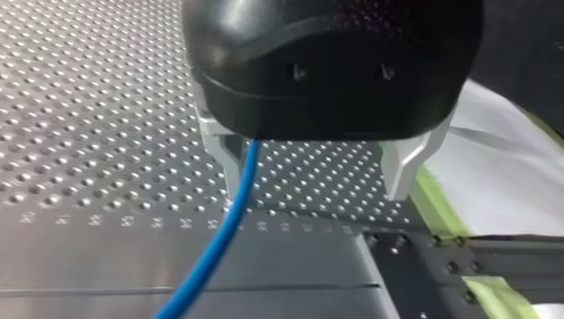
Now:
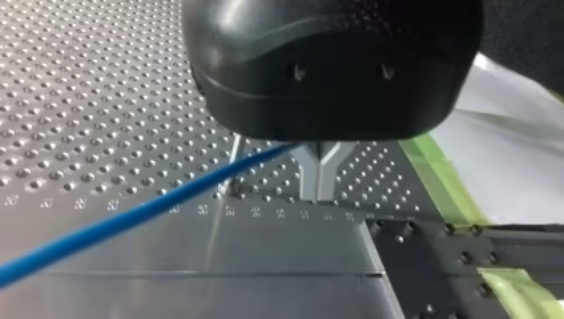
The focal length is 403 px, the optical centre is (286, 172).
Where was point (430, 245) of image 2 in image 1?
[420, 256]
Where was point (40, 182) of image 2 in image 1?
[54, 198]
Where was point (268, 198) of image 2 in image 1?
[272, 212]
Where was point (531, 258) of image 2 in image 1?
[507, 266]
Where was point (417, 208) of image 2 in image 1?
[406, 220]
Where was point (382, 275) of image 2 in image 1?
[380, 286]
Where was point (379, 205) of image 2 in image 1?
[374, 218]
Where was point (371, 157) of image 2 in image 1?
[364, 171]
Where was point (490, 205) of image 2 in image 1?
[471, 217]
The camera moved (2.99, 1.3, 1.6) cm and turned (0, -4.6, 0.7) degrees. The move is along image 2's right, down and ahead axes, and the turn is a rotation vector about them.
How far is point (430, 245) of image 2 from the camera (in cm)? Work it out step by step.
Same point in image 1: (420, 256)
Lens distortion: small
Without the rotation = (420, 256) rotated by (0, 4.6, -0.7) degrees = (458, 257)
Shift in x = 458 - 430 = 28 px
Pixels from centre = 458 - 286 = 172 px
Depth = (focal length * move right - pixels from centre * move ahead) / shift = (403 * 2.99 - 172 * 1.6) / 28 = (1204.97 - 275.2) / 28 = 929.77 / 28 = 33.2 cm
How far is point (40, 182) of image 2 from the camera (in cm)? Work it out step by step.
Same point in image 1: (54, 198)
Lens distortion: small
Without the rotation = (54, 198) rotated by (0, 4.6, -0.7) degrees = (96, 199)
Shift in x = 96 - 40 = 56 px
Pixels from centre = 96 - 286 = -190 px
Depth = (focal length * move right - pixels from centre * move ahead) / shift = (403 * 2.99 - (-190) * 1.6) / 56 = (1204.97 - (-304)) / 56 = 1508.97 / 56 = 26.9 cm
